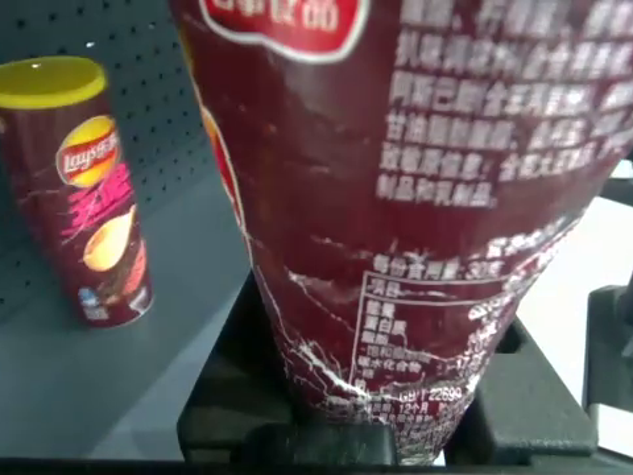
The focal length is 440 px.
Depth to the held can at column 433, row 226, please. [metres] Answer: 0.045 metres
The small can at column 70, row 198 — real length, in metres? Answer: 0.201 metres
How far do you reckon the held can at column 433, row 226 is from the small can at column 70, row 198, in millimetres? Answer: 299 millimetres
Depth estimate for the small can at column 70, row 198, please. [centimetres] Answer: 28.2 centimetres
